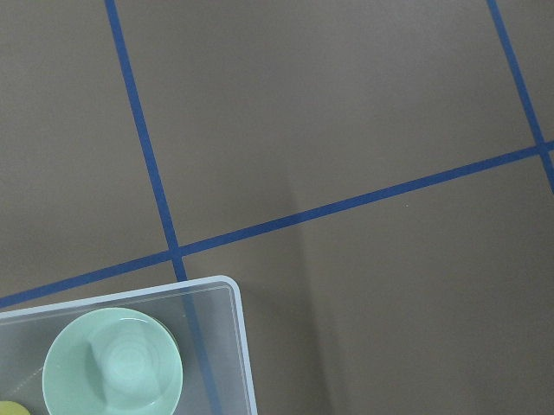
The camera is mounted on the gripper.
> What depth would a depth sensor at the camera report for point (55,150), in centimetres?
40.6 cm
> What's the depth to point (84,269), in centimetres?
39.7 cm
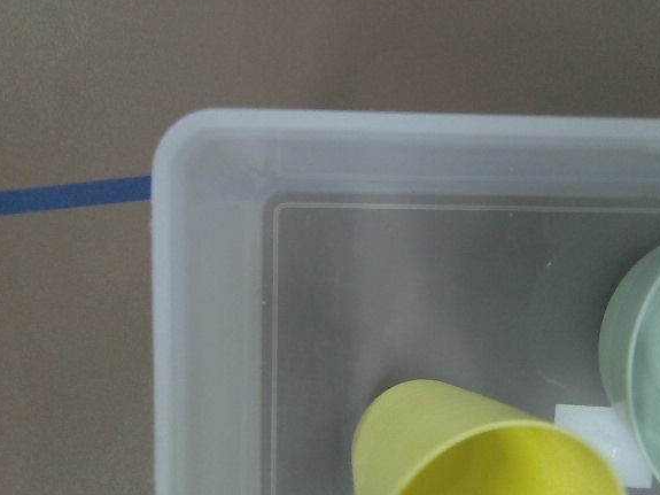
> What depth would a depth sensor at the camera report for point (358,57), in centimetres?
22.3 cm
> What's the depth to point (498,457), in centimetres?
20.6 cm
